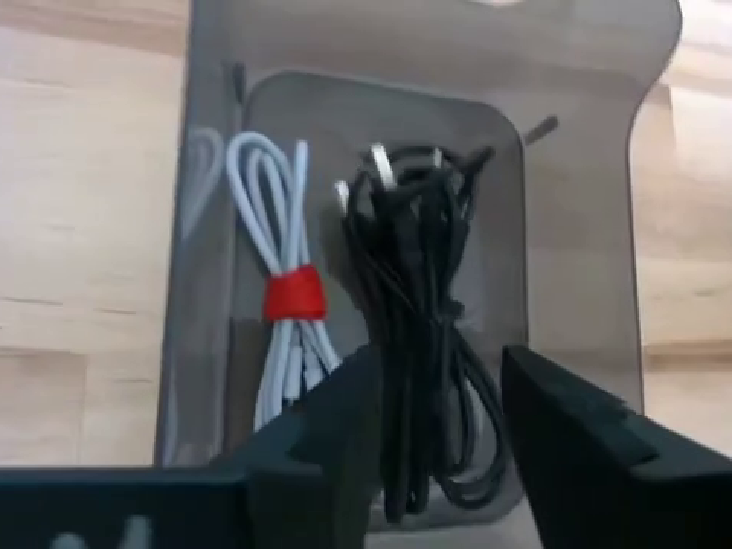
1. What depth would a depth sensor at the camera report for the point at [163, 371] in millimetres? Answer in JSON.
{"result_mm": 179}
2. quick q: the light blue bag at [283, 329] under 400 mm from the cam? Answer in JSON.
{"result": null}
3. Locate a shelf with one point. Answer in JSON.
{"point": null}
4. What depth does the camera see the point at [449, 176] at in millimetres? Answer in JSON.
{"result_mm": 179}
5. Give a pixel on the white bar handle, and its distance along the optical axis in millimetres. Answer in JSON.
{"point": null, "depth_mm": null}
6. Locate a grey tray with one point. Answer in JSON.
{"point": [586, 199]}
